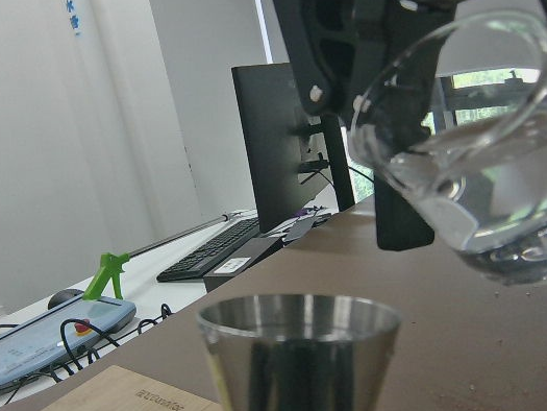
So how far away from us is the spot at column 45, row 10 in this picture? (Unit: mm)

2577mm.

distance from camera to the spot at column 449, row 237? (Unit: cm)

13.8cm.

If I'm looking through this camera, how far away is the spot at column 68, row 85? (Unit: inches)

104.3in.

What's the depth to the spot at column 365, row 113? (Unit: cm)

15.2cm.

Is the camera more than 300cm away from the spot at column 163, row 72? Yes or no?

No.

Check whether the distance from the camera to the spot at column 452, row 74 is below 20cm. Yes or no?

Yes.

